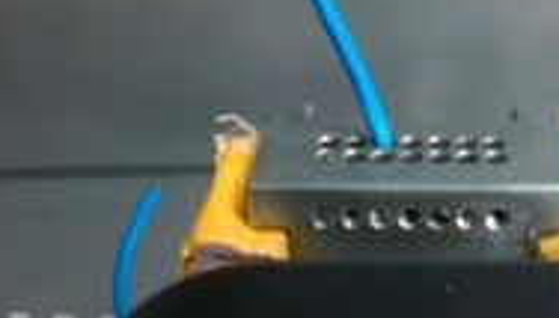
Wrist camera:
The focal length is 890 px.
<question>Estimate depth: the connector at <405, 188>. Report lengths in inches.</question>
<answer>4.6 inches</answer>
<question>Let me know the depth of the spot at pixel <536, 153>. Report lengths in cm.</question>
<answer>11.8 centimeters</answer>
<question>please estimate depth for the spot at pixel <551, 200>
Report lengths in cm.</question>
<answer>11.3 centimeters</answer>
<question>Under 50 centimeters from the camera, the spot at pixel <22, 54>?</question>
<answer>yes</answer>
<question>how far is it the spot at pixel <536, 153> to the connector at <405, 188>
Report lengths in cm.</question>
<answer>1.9 centimeters</answer>
